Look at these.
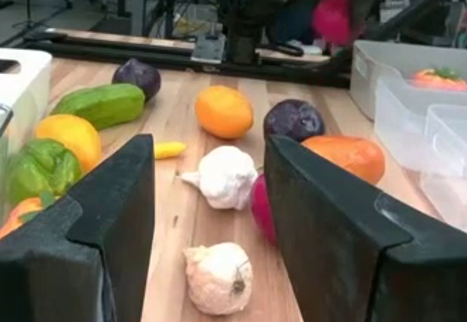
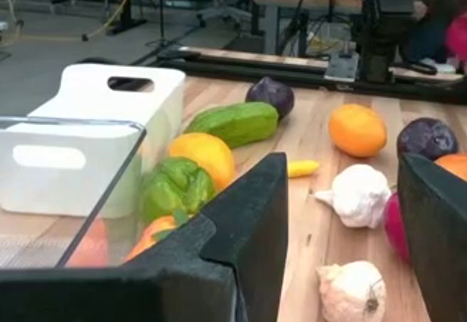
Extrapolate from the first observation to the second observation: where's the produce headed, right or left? Right
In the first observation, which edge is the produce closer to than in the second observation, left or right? Left
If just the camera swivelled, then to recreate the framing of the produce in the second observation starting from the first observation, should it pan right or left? Left
